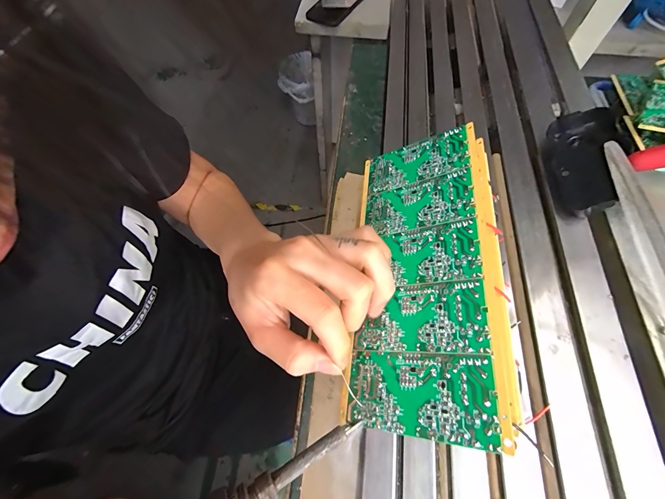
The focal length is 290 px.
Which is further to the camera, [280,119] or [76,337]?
[280,119]

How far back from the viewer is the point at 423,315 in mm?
184

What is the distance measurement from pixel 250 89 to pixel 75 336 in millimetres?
1770

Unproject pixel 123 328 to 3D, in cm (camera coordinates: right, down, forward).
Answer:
(-20.6, 7.8, 28.9)

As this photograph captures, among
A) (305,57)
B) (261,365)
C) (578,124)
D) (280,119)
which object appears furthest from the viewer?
(280,119)

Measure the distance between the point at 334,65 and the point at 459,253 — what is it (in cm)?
90.0

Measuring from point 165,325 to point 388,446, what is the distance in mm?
315

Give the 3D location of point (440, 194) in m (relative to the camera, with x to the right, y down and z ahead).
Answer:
(0.080, -0.041, 0.217)

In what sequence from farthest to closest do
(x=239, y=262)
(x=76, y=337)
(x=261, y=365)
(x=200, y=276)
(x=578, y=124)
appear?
(x=261, y=365), (x=200, y=276), (x=578, y=124), (x=76, y=337), (x=239, y=262)

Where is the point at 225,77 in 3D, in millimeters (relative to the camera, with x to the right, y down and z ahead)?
(-613, -983, 1676)

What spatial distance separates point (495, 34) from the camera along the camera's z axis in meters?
0.447

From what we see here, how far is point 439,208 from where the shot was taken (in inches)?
8.36

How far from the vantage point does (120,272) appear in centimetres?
26.0

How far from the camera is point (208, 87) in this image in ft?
5.604

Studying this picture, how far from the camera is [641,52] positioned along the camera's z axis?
0.602 m

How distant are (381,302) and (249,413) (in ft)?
1.243

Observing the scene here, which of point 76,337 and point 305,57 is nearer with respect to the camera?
point 76,337

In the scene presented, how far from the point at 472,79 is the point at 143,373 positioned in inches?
22.95

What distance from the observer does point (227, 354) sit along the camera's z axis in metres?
0.471

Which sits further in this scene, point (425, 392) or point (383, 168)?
point (383, 168)

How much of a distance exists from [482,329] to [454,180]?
0.357 ft

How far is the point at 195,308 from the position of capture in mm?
408

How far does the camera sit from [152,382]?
1.209ft
